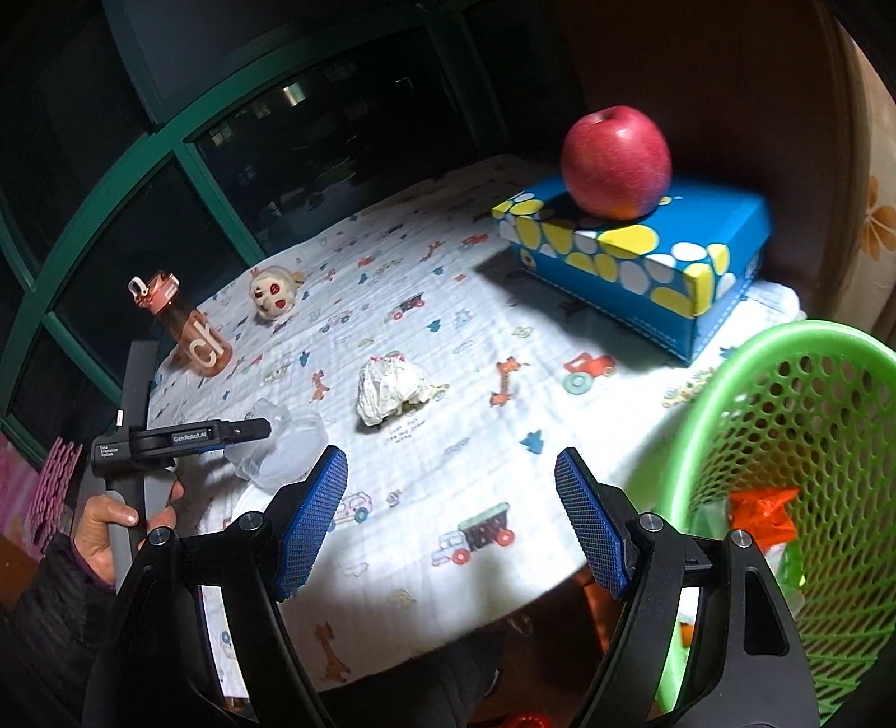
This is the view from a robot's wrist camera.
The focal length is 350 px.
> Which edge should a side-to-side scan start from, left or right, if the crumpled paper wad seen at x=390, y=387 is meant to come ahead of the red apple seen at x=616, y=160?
left
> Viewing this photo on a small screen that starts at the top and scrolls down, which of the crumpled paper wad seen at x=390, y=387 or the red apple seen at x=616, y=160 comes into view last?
the crumpled paper wad
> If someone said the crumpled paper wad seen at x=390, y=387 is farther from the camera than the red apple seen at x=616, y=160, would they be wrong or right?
right
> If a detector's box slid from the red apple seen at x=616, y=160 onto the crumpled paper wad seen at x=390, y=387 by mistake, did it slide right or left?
left
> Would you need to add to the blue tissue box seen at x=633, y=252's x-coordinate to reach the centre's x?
no
